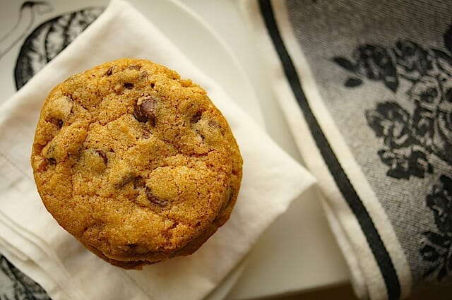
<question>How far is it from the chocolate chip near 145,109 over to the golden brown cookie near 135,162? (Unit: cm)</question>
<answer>2.0 cm</answer>
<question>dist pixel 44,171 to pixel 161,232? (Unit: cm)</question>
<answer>5.1 cm</answer>
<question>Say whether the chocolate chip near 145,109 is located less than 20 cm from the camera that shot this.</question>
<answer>nope</answer>
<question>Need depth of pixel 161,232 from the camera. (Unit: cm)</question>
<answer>28.5 cm</answer>
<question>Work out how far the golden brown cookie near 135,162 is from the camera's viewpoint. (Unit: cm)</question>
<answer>28.8 cm</answer>
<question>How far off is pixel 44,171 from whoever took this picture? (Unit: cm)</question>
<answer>29.1 cm</answer>
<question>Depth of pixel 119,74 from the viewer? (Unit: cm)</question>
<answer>29.6 cm</answer>
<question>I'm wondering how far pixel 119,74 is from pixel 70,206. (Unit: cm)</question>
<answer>5.4 cm</answer>
